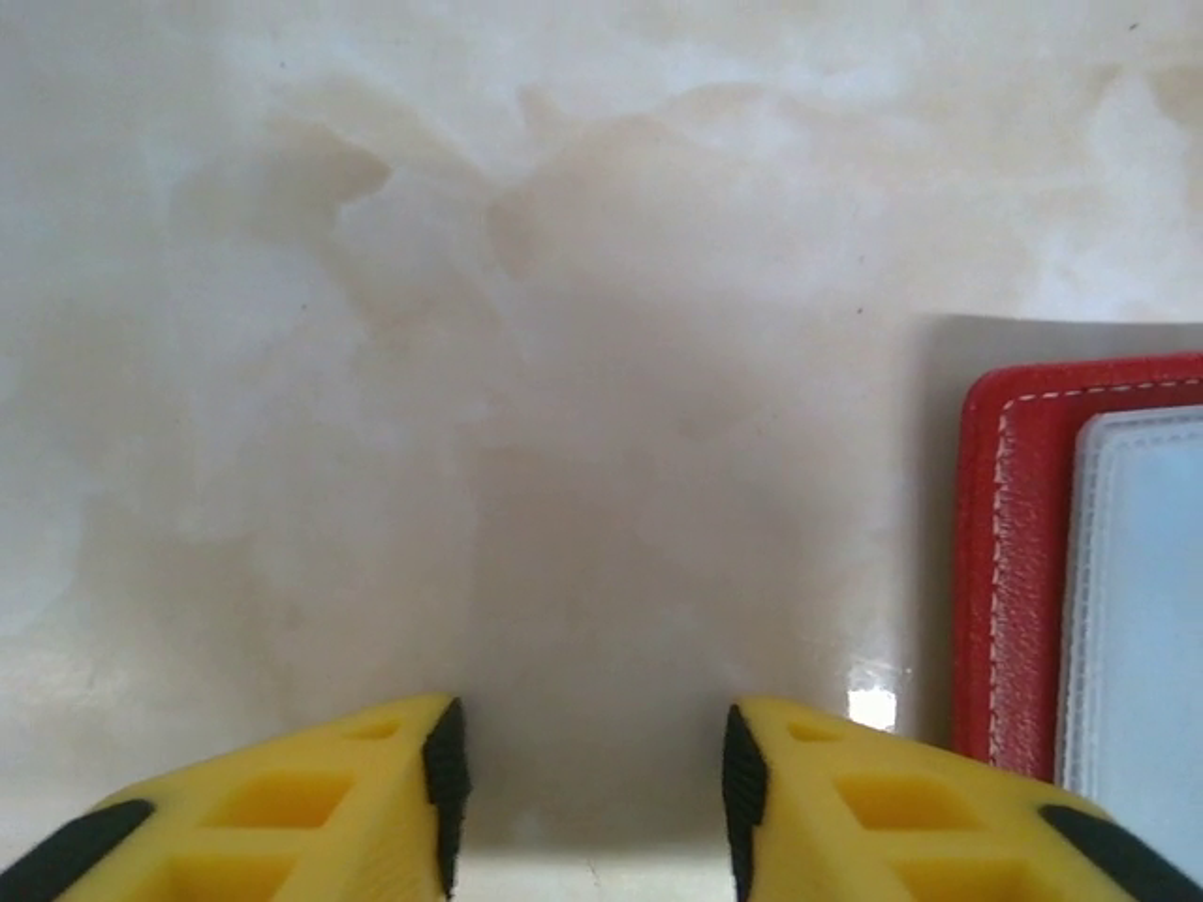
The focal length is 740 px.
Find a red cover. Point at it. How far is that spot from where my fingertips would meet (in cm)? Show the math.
Where the fingertips would meet: pixel (595, 727), depth ≈ 9.4 cm
Red cover: pixel (1025, 414), depth ≈ 8.1 cm
Ahead = object depth - fingertip depth = 8.1 - 9.4 = -1.3 cm
Right of the fingertips ≈ 4.7 cm
Down from the fingertips ≈ -3.9 cm
Distance = √(ahead² + right² + down²) = √((-1.3)² + 4.7² + (-3.9)²) = 6.2 cm
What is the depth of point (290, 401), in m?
0.086
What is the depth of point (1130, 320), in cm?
8.5
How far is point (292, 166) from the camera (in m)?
0.081
